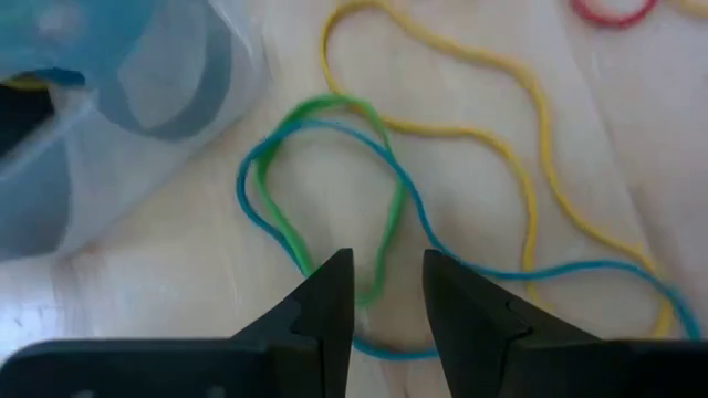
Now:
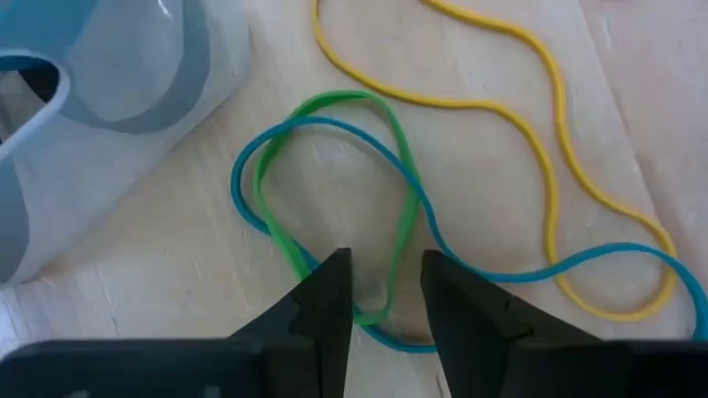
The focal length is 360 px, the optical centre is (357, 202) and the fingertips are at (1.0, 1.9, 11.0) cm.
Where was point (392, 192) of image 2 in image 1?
[380, 198]
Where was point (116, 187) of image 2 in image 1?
[145, 186]
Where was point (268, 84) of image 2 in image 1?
[276, 104]
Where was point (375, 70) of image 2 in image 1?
[372, 97]
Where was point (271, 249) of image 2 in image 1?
[273, 247]
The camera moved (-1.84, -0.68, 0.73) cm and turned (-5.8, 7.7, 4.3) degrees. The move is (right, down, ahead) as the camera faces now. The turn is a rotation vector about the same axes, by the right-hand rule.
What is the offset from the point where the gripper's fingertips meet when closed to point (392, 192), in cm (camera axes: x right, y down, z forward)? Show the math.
Match in image 1: (380, 198)
Lens distortion: small
Corrected for the turn = (380, 198) rotated by (5.8, -7.7, -4.3) degrees = (330, 161)
Disparity in x = 330 - 392 = -62 px
Pixels from centre = 330 - 357 = -27 px
Depth = (focal length * move right - pixels from centre * move ahead) / disparity = (360 * (-1.84) - (-27) * 0.73) / (-62) = (-662.4 - (-19.71)) / (-62) = -642.69 / (-62) = 10.4 cm
Right of the camera = (x - centre x) * depth / focal length = (392 - 357) * 10.4 / 360 = 1.0 cm
Down from the camera = (y - centre y) * depth / focal length = (192 - 202) * 10.4 / 360 = -0.3 cm
From the fingertips = (right, down, depth) - fingertips = (1.0, -0.3, 10.4) - (1.0, 1.9, 11.0) = (0.0, -2.2, -0.6) cm
Between the fingers? no
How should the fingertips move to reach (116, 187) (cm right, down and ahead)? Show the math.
Match in image 1: (145, 186)
Lens distortion: small
Corrected for the turn = (145, 186) rotated by (5.8, -7.7, -4.3) degrees = (70, 165)
Disparity in x = 70 - 116 = -46 px
Pixels from centre = 70 - 357 = -287 px
Depth = (focal length * move right - pixels from centre * move ahead) / disparity = (360 * (-1.84) - (-287) * 0.73) / (-46) = (-662.4 - (-209.51)) / (-46) = -452.89 / (-46) = 9.8 cm
Right of the camera = (x - centre x) * depth / focal length = (116 - 357) * 9.8 / 360 = -6.6 cm
Down from the camera = (y - centre y) * depth / focal length = (187 - 202) * 9.8 / 360 = -0.4 cm
From the fingertips = (right, down, depth) - fingertips = (-6.6, -0.4, 9.8) - (1.0, 1.9, 11.0) = (-7.6, -2.3, -1.2) cm
Between the fingers? no
